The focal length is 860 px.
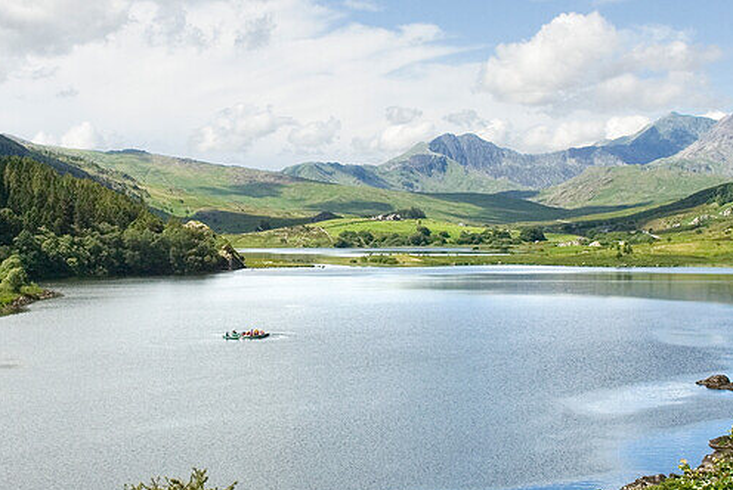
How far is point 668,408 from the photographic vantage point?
82.7 metres

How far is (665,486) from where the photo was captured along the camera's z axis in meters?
46.8

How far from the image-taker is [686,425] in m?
75.4

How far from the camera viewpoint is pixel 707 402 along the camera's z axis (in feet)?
278

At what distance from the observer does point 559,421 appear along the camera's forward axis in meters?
77.1

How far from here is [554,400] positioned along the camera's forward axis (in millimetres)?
85593

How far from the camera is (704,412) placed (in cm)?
8040

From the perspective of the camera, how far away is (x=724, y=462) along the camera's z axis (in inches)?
977
